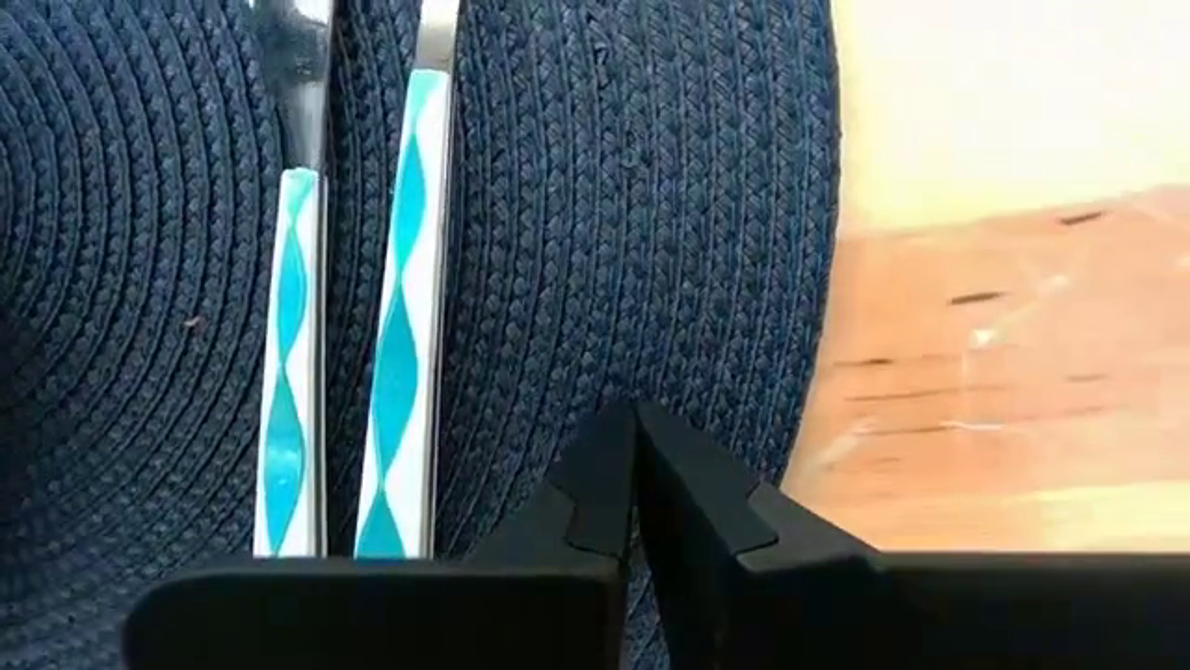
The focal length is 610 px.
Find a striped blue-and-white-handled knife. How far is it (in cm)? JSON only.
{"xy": [395, 529], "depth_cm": 10.5}
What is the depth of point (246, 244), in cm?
11.0
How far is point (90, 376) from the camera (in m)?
0.113
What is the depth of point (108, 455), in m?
0.114
